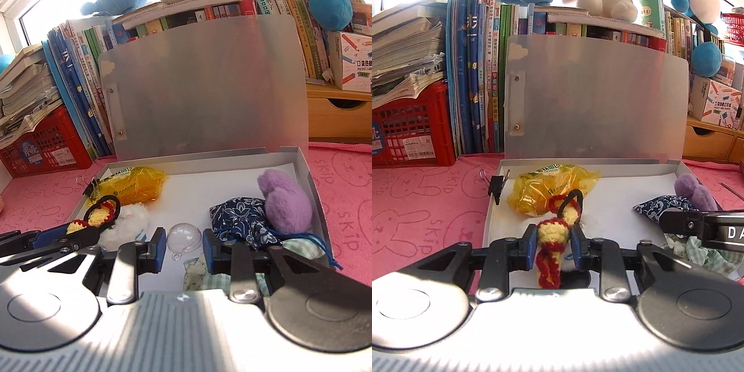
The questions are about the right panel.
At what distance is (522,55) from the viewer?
26.8cm

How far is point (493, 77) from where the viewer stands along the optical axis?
0.284m

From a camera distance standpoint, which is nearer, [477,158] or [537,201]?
[537,201]

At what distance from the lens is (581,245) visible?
0.363 feet

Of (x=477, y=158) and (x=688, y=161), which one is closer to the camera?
(x=477, y=158)

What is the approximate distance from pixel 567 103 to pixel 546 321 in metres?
0.307

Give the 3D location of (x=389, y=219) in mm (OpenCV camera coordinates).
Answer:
(-224, 47, 217)

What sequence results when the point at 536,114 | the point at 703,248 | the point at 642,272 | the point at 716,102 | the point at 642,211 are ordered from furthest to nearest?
the point at 716,102 → the point at 536,114 → the point at 642,211 → the point at 703,248 → the point at 642,272

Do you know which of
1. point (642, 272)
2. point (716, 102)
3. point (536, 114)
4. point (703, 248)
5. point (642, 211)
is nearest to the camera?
point (642, 272)

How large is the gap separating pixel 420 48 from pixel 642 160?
0.375 metres

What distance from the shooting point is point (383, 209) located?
0.750 feet

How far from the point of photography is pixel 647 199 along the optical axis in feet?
0.933

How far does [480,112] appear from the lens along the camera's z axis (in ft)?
1.008

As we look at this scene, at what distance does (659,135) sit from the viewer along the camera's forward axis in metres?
0.336

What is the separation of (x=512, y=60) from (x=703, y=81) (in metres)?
0.375

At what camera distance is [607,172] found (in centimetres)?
31.5

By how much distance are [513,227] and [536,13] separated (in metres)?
0.309

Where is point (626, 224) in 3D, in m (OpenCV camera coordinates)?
(0.082, 0.047, 0.247)

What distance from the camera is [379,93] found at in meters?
0.205

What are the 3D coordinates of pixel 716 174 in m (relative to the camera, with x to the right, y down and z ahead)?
(0.341, -0.022, 0.369)

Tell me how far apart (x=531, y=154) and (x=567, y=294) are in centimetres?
27.8

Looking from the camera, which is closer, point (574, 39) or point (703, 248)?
point (703, 248)

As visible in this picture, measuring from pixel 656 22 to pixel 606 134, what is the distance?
0.808 feet
